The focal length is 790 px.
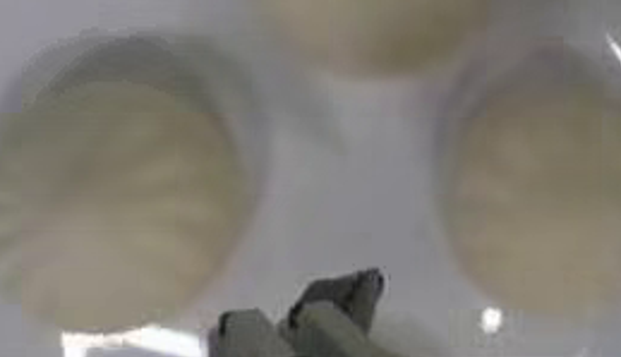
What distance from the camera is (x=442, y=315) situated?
0.958 ft

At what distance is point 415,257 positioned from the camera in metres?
0.291

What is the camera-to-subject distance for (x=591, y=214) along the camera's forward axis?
28.7 centimetres

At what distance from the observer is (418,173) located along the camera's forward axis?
28.9 cm

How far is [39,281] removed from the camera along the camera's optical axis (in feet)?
0.834

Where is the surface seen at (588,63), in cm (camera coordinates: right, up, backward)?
(10.4, 4.3, -28.1)

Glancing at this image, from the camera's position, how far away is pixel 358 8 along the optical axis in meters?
0.284

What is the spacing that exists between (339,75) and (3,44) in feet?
0.356

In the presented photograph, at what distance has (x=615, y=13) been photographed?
27.5cm

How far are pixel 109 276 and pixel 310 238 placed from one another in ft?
0.230

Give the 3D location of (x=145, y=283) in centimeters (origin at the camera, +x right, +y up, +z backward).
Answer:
(-4.7, -3.0, -25.5)

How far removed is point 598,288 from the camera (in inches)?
11.35

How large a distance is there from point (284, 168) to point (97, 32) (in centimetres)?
7.8

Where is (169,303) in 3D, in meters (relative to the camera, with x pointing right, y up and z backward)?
(-0.041, -0.037, -0.261)

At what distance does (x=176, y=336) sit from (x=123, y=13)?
0.370 feet

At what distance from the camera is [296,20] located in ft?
0.938
